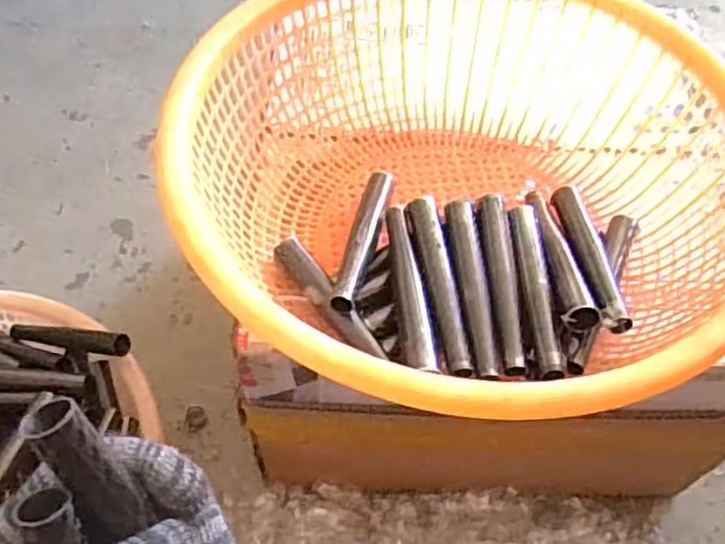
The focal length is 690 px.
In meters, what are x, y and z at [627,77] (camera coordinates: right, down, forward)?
(0.216, -0.158, 0.571)

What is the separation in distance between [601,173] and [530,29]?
0.137m

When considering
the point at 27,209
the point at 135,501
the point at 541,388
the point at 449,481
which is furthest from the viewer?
the point at 27,209

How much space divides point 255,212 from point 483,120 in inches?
9.29

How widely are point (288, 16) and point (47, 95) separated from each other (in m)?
0.651

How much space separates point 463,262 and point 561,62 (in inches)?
8.66

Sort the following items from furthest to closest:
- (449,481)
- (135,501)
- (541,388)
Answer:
1. (449,481)
2. (541,388)
3. (135,501)

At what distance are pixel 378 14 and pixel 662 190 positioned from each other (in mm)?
275

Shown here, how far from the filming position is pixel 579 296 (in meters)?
0.480

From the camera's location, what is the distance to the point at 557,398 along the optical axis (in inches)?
13.36

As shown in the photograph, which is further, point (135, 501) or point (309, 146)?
point (309, 146)

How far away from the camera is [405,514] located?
2.234 feet

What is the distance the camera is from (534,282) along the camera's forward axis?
1.617ft

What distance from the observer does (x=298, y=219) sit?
572mm

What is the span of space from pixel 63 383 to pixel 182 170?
0.336 metres

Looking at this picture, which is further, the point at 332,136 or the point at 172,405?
the point at 172,405

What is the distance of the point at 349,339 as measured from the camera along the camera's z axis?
1.573 ft

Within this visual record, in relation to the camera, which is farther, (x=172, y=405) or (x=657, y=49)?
(x=172, y=405)

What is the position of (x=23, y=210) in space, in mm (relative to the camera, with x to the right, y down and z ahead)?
(-447, -80, 937)

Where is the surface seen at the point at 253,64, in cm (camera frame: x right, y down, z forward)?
(-8.3, -15.7, 54.2)

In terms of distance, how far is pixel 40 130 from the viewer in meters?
1.018

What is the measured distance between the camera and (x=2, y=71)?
1.082 meters

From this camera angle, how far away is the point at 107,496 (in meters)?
0.220
